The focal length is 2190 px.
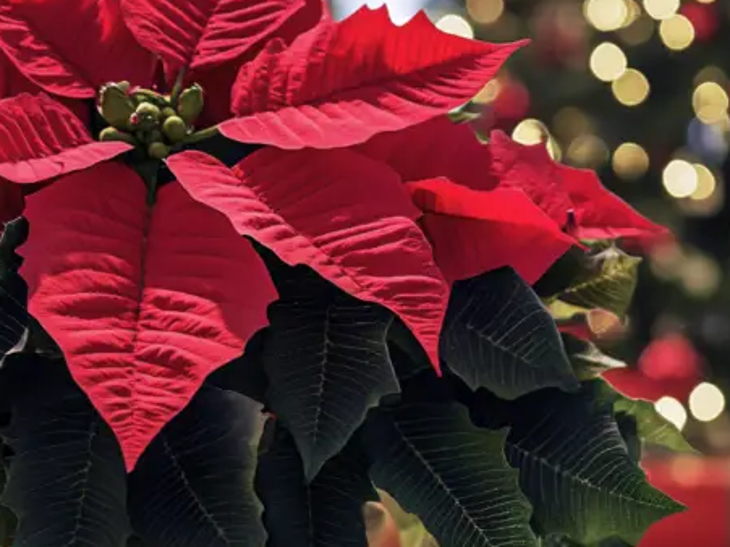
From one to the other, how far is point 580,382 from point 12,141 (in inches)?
10.9

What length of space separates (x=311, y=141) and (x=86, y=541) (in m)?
0.19

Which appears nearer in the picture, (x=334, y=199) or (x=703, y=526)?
(x=334, y=199)

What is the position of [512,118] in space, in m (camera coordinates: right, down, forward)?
(0.31, -0.32, 4.62)

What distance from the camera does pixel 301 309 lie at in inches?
36.2

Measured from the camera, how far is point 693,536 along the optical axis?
4220mm

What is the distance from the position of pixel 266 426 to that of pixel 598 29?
371cm

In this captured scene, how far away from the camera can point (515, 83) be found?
4628 millimetres

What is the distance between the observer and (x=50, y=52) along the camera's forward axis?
98 centimetres

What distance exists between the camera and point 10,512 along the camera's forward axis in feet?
3.05

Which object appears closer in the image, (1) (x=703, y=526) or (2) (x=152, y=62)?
(2) (x=152, y=62)

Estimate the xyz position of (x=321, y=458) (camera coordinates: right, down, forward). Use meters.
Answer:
(-0.02, 0.07, 0.88)

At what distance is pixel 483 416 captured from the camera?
0.97 m

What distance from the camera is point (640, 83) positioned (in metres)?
4.55

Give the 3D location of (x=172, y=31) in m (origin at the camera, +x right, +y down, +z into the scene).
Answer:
(-0.09, -0.11, 0.98)

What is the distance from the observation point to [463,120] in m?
1.03

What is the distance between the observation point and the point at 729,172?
467 cm

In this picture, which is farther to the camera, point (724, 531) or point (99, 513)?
point (724, 531)

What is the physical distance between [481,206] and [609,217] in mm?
108

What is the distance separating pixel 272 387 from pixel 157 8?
19 centimetres

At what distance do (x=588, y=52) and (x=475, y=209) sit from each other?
367 centimetres
